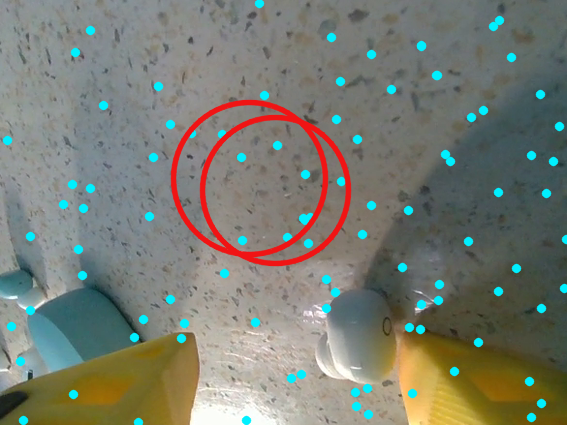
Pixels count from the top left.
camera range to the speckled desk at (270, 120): 3.5 inches
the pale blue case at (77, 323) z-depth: 5.9 inches
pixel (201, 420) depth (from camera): 6.5 inches
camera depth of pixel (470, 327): 3.2 inches
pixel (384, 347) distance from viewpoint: 3.1 inches
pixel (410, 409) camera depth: 3.3 inches
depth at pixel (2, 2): 4.9 inches
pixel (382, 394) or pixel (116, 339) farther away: pixel (116, 339)
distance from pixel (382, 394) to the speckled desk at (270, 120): 3.1 inches
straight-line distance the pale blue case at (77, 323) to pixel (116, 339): 0.6 inches
